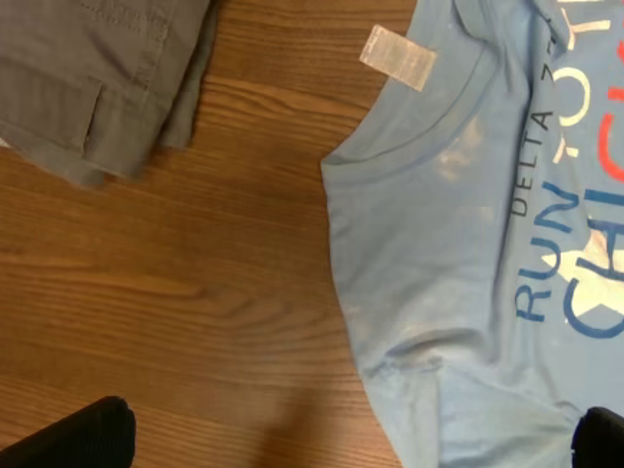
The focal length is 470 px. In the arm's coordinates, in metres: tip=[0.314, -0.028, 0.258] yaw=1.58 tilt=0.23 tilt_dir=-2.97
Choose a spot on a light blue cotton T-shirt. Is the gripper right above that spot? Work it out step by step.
Light blue cotton T-shirt: at (571, 194)
Going straight down, the gripper lands at: (370, 225)
Offset right in the image ≈ 0.146 m
Offset up in the image ≈ 0.026 m
Image right, in the arm's axes = (cos(yaw), sin(yaw)) = (cos(1.58), sin(1.58)) = (-0.009, 1.000)
Image up, in the arm's axes = (-sin(yaw), cos(yaw)) = (-1.000, -0.009)
Move = offset right × image right + offset up × image up = 0.146 × (-0.009, 1.000) + 0.026 × (-1.000, -0.009) = (-0.027, 0.146) m
Goal = tip + move = (0.314, -0.028) + (-0.027, 0.146) = (0.287, 0.118) m
Distance to move = √((-0.027)² + 0.146²) = 0.148 m
Lined up (within 0.02 m)? 0.148 ≥ 0.02, so no
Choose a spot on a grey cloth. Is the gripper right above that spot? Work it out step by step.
Grey cloth: at (73, 73)
Going straight down, the gripper lands at: (370, 225)
Offset right in the image ≈ -0.175 m
Offset up in the image ≈ 0.098 m
Image right, in the arm's axes = (cos(yaw), sin(yaw)) = (cos(1.58), sin(1.58)) = (-0.009, 1.000)
Image up, in the arm's axes = (-sin(yaw), cos(yaw)) = (-1.000, -0.009)
Move = offset right × image right + offset up × image up = -0.175 × (-0.009, 1.000) + 0.098 × (-1.000, -0.009) = (-0.096, -0.176) m
Goal = tip + move = (0.314, -0.028) + (-0.096, -0.176) = (0.218, -0.204) m
Distance to move = √((-0.096)² + (-0.176)²) = 0.200 m
Lined up (within 0.02 m)? 0.200 ≥ 0.02, so no
